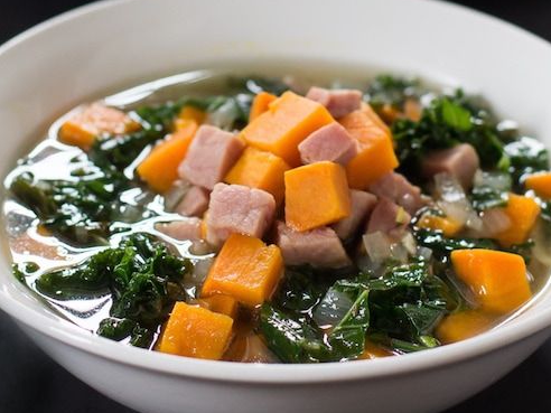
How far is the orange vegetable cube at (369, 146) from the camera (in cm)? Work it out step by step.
Endpoints: (358, 107), (376, 183)
Physical size: about 2.0 cm
Apparent size = sqrt((376 - 358)^2 + (183 - 107)^2) = 78 px
Focal length: about 2730 px
Depth = focal length * physical size / apparent size = 2730 * 2.0 / 78 = 70.0 cm
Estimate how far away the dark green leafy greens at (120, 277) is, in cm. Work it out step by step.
Endpoints: (45, 272), (151, 347)
Physical size: about 3.2 cm
Apparent size = sqrt((151 - 45)^2 + (347 - 272)^2) = 130 px
Depth = focal length * physical size / apparent size = 2730 * 3.2 / 130 = 67.2 cm
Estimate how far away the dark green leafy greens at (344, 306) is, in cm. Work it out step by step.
Endpoints: (258, 332), (456, 300)
Physical size: about 4.8 cm
Apparent size = sqrt((456 - 258)^2 + (332 - 300)^2) = 201 px
Depth = focal length * physical size / apparent size = 2730 * 4.8 / 201 = 65.2 cm
